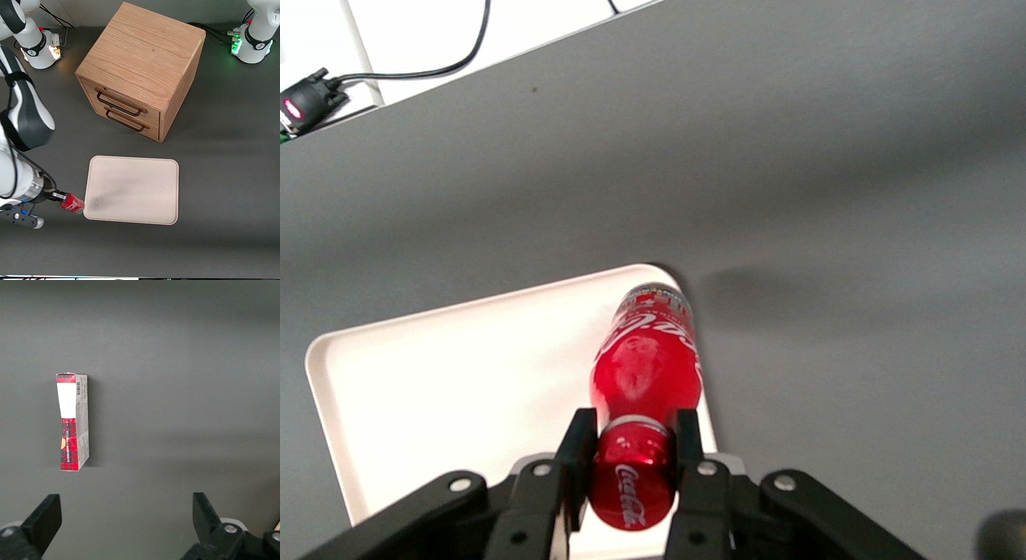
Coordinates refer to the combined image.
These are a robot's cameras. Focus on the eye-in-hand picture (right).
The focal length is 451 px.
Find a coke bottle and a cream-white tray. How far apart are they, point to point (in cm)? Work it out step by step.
Coke bottle: pixel (647, 371), depth ≈ 16.4 cm
Cream-white tray: pixel (445, 374), depth ≈ 41.2 cm
Difference across the image ≈ 20.0 cm
Depth difference = 41.2 − 16.4 = 24.8 cm
Total distance = √(difference across the image² + depth difference²) = √(20.0² + 24.8²) = 31.9 cm
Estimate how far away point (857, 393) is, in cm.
37.5
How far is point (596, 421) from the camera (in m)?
0.149
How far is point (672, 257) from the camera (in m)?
0.380
